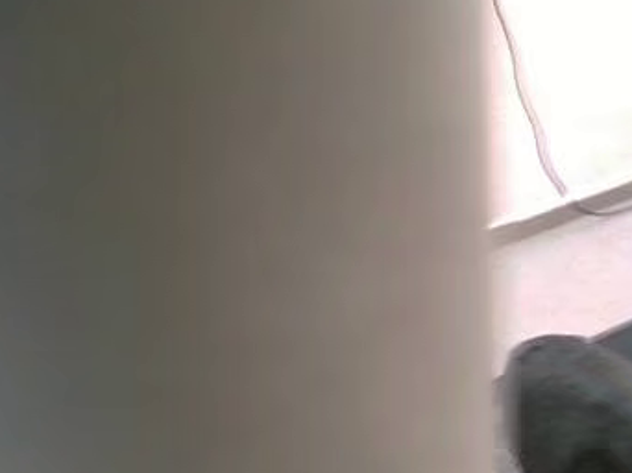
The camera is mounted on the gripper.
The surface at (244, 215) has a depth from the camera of 4.7 centimeters.
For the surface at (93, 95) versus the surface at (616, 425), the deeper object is the surface at (616, 425).
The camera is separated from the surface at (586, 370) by 7.0 centimeters.
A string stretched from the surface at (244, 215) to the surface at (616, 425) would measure 3.8 centimeters.
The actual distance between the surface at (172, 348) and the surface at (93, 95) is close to 1.6 centimeters.
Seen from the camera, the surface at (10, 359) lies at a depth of 4.5 centimeters.
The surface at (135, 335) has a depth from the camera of 4.6 centimeters.
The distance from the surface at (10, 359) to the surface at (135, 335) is 0.8 centimeters.
